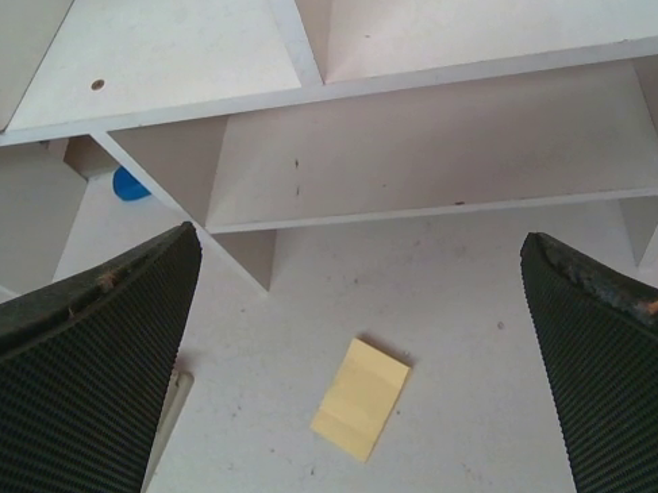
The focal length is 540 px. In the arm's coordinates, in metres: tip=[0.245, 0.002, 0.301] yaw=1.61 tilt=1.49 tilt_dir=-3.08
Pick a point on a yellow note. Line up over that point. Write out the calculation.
Yellow note: at (360, 401)
Spot straight below the gripper: (461, 431)
Error right in the picture ≈ -0.075 m
Error up in the picture ≈ 0.022 m
Picture right, in the arm's axes = (cos(yaw), sin(yaw)) = (cos(1.61), sin(1.61)) = (-0.039, 0.999)
Picture up, in the arm's axes = (-sin(yaw), cos(yaw)) = (-0.999, -0.039)
Move = error right · picture right + error up · picture up = -0.075 · (-0.039, 0.999) + 0.022 · (-0.999, -0.039) = (-0.019, -0.076) m
Target = tip + move = (0.245, 0.002) + (-0.019, -0.076) = (0.226, -0.074) m
Length of the move = √((-0.019)² + (-0.076)²) = 0.078 m
Lined up already (within 0.02 m)? 0.078 ≥ 0.02, so no
